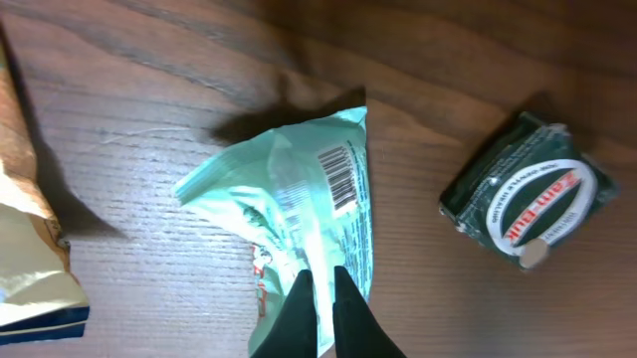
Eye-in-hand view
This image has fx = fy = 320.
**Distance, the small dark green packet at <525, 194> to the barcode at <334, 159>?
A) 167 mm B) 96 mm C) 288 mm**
B) 96 mm

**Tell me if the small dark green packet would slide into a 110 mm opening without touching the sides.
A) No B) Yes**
B) Yes

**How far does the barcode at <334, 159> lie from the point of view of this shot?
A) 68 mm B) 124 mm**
B) 124 mm

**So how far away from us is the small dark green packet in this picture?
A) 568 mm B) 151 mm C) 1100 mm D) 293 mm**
B) 151 mm

